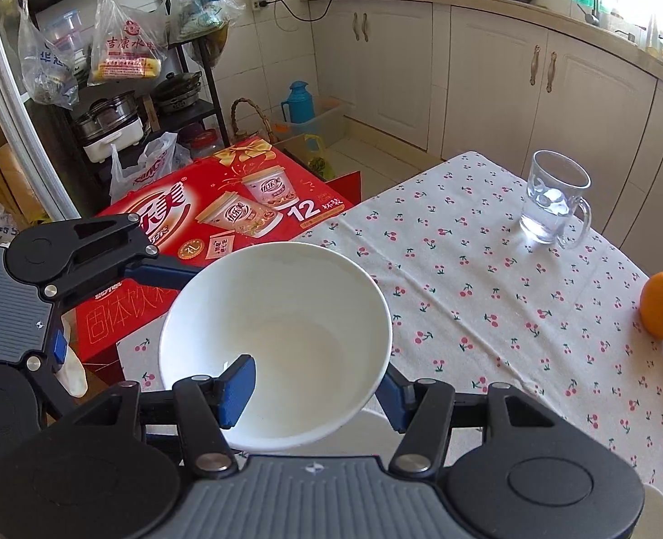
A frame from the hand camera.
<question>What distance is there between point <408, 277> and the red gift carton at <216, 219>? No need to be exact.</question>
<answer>Roughly 0.30 metres</answer>
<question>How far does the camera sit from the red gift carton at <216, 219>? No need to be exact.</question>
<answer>Roughly 0.48 metres</answer>
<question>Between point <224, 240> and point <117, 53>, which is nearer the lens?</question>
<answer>Point <224, 240></answer>
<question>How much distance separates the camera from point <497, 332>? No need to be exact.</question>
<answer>Roughly 0.30 metres</answer>
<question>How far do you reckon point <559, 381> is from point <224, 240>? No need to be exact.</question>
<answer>Roughly 0.43 metres</answer>
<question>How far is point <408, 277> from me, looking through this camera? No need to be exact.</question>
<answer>Roughly 0.35 metres</answer>
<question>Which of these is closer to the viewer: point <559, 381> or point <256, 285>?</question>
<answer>Point <256, 285></answer>
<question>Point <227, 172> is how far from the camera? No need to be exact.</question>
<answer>Roughly 0.57 metres</answer>
